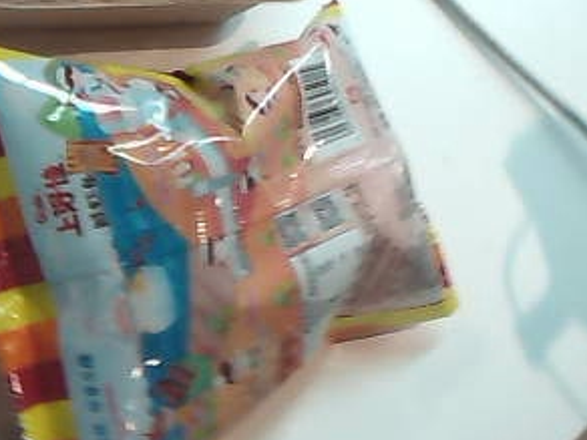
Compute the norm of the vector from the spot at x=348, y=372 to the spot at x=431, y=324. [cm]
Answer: 5.5cm.
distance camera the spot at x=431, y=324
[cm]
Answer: 40.3cm.
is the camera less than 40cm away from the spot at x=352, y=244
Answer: Yes.
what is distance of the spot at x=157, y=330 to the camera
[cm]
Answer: 26.4cm.
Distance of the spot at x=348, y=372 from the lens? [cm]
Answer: 36.8cm.
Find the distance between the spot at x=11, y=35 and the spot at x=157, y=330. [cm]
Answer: 13.9cm.
